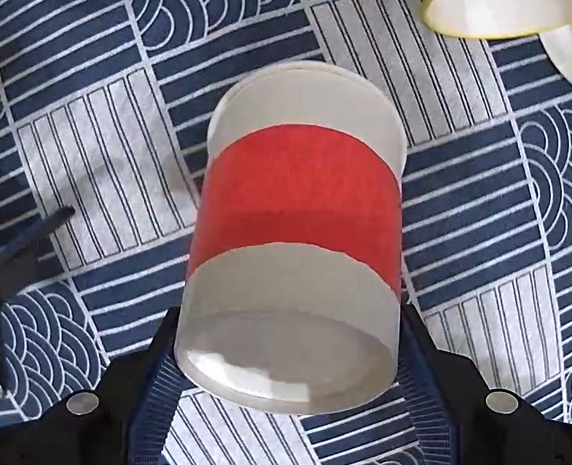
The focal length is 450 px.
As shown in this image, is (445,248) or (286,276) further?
(445,248)

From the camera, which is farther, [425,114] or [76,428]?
[425,114]

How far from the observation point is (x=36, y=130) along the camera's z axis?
181 millimetres

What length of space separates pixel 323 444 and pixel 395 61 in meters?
0.190

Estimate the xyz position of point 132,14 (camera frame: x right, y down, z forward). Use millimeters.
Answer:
(-68, -95, 173)

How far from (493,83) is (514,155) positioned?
1.39 inches

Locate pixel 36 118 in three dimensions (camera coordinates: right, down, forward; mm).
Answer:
(-116, -51, 180)

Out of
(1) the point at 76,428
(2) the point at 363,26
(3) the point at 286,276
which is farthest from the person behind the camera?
(2) the point at 363,26

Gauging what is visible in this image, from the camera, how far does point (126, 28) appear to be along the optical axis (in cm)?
17.4

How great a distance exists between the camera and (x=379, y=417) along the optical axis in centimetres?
21.4

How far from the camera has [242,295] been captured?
9.1 centimetres

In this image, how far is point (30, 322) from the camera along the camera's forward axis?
0.200 meters

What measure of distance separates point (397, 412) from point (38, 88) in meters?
0.237

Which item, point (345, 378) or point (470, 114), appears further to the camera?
point (470, 114)

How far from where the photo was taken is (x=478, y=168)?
0.625 ft

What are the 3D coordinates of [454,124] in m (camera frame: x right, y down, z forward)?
(0.075, -0.047, 0.186)

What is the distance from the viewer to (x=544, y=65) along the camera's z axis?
181mm

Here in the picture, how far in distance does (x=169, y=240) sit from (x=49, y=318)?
3.06 inches

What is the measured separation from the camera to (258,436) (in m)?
0.214

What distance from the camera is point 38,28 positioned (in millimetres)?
171

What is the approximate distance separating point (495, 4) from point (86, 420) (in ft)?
0.685

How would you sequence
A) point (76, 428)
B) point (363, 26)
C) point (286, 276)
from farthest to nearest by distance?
1. point (363, 26)
2. point (286, 276)
3. point (76, 428)
